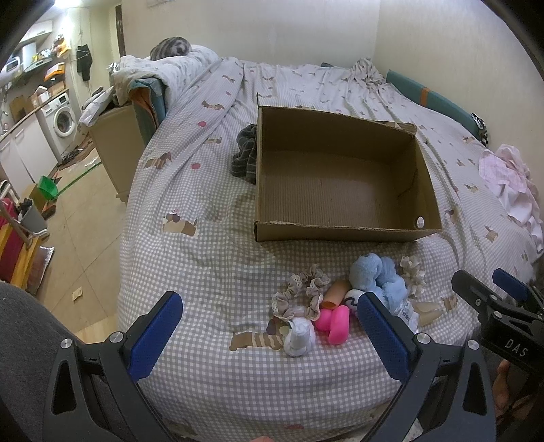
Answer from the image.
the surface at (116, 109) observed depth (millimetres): 540
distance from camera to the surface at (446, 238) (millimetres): 319
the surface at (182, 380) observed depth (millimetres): 175
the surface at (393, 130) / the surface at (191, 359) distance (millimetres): 454
